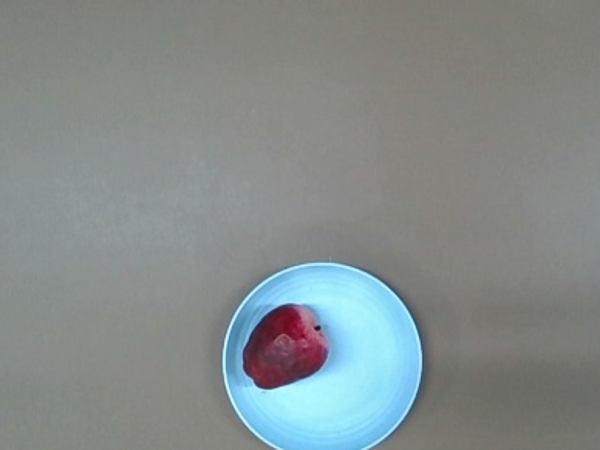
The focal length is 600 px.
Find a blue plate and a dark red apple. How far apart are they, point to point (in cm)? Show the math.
Blue plate: pixel (337, 413), depth ≈ 61.2 cm
Dark red apple: pixel (285, 351), depth ≈ 54.7 cm
Difference across the image ≈ 8.5 cm
Depth difference = 61.2 − 54.7 = 6.5 cm
Straight-line distance = √(difference across the image² + depth difference²) = √(8.5² + 6.5²) = 10.7 cm
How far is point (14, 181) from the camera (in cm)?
60.5
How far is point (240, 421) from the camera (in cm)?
61.9
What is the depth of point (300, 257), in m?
0.618
